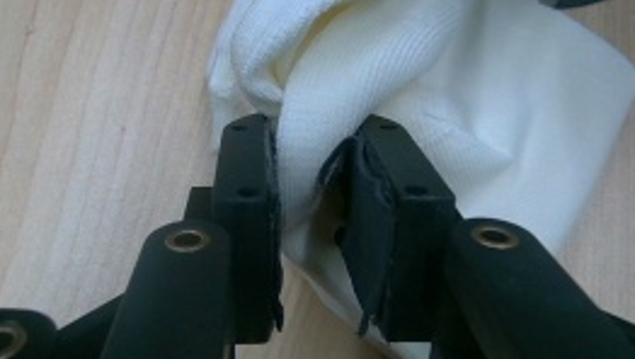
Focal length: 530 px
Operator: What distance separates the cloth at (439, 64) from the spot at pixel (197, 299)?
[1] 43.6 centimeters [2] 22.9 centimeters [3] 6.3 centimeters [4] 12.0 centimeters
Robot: 3
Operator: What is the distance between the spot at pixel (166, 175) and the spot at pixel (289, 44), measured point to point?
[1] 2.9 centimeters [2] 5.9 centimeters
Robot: 2
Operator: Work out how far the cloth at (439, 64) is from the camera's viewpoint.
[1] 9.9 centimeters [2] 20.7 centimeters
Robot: 1
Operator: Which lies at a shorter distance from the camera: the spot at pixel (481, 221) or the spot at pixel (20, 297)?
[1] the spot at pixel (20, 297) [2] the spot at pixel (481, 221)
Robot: 2
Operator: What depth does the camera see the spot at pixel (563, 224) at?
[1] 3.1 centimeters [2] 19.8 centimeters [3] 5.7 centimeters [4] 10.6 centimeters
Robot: 4
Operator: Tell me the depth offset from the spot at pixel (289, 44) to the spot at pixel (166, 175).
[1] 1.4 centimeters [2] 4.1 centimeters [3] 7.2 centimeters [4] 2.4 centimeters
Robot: 2
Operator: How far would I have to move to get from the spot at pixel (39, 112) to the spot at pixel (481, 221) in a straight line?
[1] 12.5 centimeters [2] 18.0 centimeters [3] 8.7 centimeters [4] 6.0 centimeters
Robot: 1
